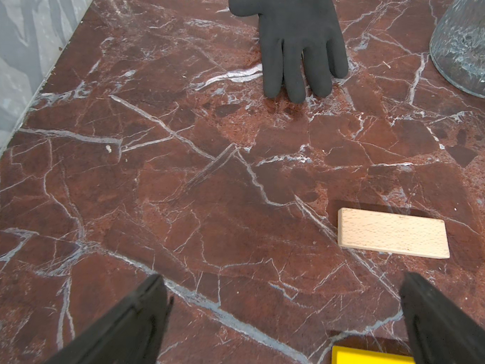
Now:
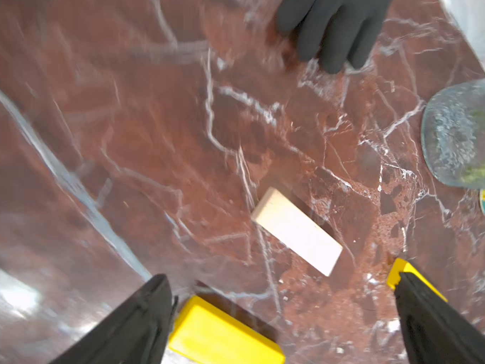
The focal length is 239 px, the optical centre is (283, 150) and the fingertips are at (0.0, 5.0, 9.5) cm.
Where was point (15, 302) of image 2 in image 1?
out of view
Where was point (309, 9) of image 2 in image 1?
[282, 70]
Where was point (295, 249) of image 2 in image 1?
[400, 251]
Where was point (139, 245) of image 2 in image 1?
[263, 322]
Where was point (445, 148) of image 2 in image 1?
[479, 70]
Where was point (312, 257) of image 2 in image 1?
[421, 248]
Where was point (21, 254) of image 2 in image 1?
out of view
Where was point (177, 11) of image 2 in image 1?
[204, 138]
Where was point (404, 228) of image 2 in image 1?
out of view
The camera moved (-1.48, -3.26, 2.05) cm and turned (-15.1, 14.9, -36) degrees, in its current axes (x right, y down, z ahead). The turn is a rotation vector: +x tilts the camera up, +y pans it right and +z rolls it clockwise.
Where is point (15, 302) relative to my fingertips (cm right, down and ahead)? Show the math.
Same point in image 1: out of view, so can't triangulate
Depth ≈ 14.0 cm
Right of the camera ≈ -15.8 cm
Down from the camera ≈ 8.4 cm
From the fingertips = (right, down, depth) - fingertips = (-15.8, 8.4, 14.0) - (0.0, 5.0, 9.5) = (-15.8, 3.4, 4.5) cm
Between the fingers? no
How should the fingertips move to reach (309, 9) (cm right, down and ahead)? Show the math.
Same point in image 1: (282, 70)
Lens distortion: small, but non-square pixels can throw off triangulation
Depth ≈ 21.3 cm
Right of the camera ≈ 2.3 cm
Down from the camera ≈ -11.8 cm
From the fingertips = (right, down, depth) - fingertips = (2.3, -11.8, 21.3) - (0.0, 5.0, 9.5) = (2.3, -16.8, 11.8) cm
Between the fingers? no
